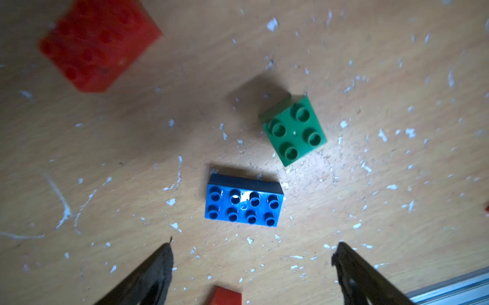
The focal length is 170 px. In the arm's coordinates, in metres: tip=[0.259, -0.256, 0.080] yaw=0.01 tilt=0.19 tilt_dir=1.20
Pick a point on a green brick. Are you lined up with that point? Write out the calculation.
Green brick: at (291, 125)
Going straight down, the gripper lands at: (246, 201)
Offset right in the image ≈ 0.028 m
Offset up in the image ≈ 0.062 m
Image right, in the arm's axes = (cos(yaw), sin(yaw)) = (cos(0.01), sin(0.01)) = (1.000, 0.010)
Image up, in the arm's axes = (-sin(yaw), cos(yaw)) = (-0.010, 1.000)
Move = offset right × image right + offset up × image up = 0.028 × (1.000, 0.010) + 0.062 × (-0.010, 1.000) = (0.027, 0.062) m
New position = tip + move = (0.259, -0.256) + (0.027, 0.062) = (0.286, -0.194) m
Length of the move = √(0.027² + 0.062²) = 0.068 m
Lined up (within 0.02 m)? 0.068 ≥ 0.02, so no
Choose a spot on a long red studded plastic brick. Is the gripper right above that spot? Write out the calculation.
Long red studded plastic brick: at (106, 32)
Going straight down, the gripper lands at: (246, 201)
Offset right in the image ≈ -0.083 m
Offset up in the image ≈ 0.113 m
Image right, in the arm's axes = (cos(yaw), sin(yaw)) = (cos(0.01), sin(0.01)) = (1.000, 0.010)
Image up, in the arm's axes = (-sin(yaw), cos(yaw)) = (-0.010, 1.000)
Move = offset right × image right + offset up × image up = -0.083 × (1.000, 0.010) + 0.113 × (-0.010, 1.000) = (-0.084, 0.112) m
New position = tip + move = (0.259, -0.256) + (-0.084, 0.112) = (0.175, -0.144) m
Length of the move = √((-0.084)² + 0.112²) = 0.140 m
Lined up (within 0.02 m)? 0.140 ≥ 0.02, so no
